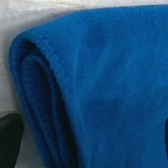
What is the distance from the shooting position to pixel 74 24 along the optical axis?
0.478 feet

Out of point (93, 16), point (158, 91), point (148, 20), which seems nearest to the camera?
point (93, 16)

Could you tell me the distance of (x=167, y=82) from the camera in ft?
0.720

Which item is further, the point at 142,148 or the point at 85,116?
the point at 142,148

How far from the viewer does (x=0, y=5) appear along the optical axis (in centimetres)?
13.2

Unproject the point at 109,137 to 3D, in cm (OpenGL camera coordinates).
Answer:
(1.7, -3.6, -18.8)

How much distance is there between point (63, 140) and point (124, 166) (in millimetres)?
81

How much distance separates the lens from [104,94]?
0.175 meters

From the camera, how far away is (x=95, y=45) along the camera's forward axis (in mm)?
158

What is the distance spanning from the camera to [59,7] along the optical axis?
154 mm

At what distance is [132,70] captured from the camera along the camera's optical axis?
0.186 m

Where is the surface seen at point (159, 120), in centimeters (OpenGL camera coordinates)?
(6.1, -2.9, -22.4)

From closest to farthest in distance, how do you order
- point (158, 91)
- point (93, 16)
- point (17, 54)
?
point (17, 54)
point (93, 16)
point (158, 91)

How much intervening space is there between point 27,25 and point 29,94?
0.035m

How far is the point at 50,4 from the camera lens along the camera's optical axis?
150mm

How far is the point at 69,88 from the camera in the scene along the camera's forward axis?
13.3 centimetres

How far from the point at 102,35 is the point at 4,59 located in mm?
54

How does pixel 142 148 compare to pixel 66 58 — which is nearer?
pixel 66 58

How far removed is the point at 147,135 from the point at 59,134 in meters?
0.097

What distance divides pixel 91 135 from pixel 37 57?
6.9 centimetres

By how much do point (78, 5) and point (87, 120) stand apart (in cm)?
6.7

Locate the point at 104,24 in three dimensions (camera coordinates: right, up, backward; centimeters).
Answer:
(1.2, 3.3, -15.9)
